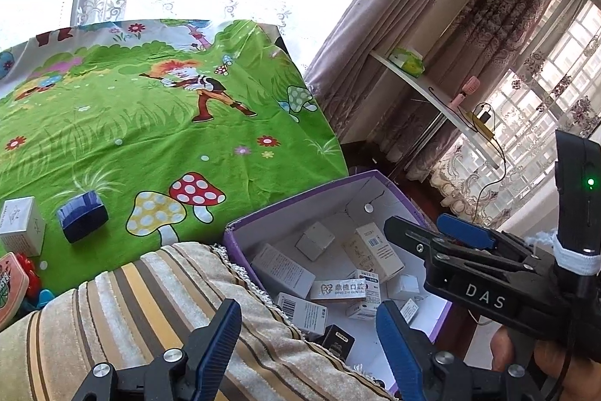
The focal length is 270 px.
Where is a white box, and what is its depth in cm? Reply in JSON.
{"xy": [279, 273], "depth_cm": 33.9}
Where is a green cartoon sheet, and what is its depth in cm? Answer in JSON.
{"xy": [191, 126], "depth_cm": 32.3}
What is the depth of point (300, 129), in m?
0.409
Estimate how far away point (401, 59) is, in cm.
84.0
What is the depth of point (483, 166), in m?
1.335
